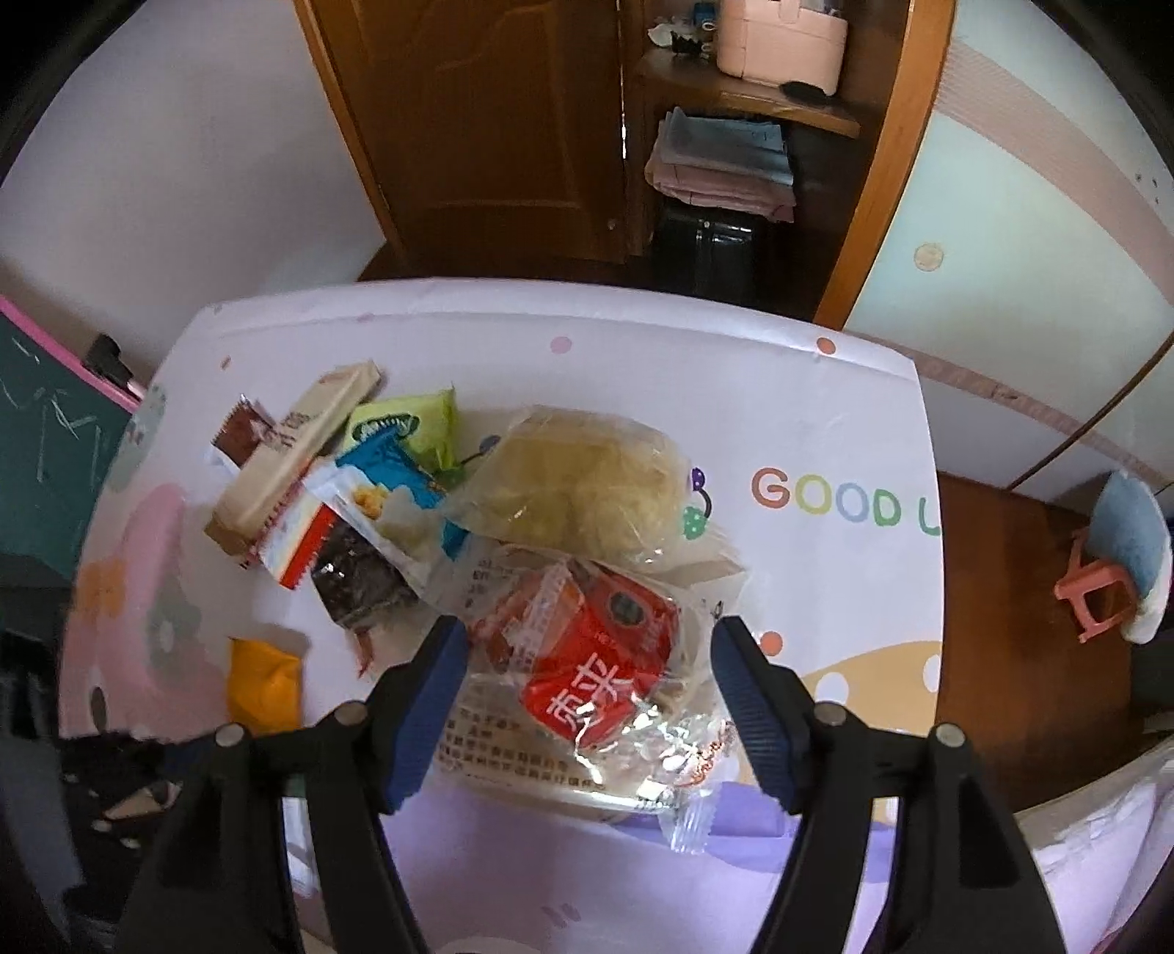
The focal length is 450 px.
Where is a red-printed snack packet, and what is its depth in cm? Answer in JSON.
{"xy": [585, 637], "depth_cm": 10.7}
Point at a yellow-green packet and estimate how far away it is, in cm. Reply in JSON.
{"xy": [425, 419], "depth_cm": 20.2}
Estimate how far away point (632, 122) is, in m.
0.79
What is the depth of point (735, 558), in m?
0.18
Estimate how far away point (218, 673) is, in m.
0.17
